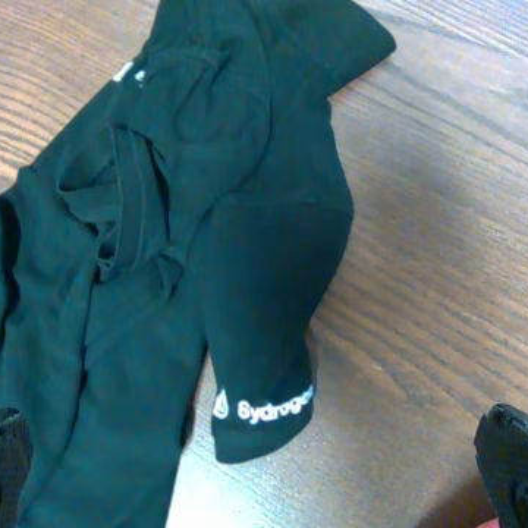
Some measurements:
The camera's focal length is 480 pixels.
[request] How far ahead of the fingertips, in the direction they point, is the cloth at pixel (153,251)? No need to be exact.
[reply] 20 centimeters
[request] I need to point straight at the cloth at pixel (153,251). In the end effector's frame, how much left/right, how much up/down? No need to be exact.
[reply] 6 centimeters to the left / 5 centimeters down
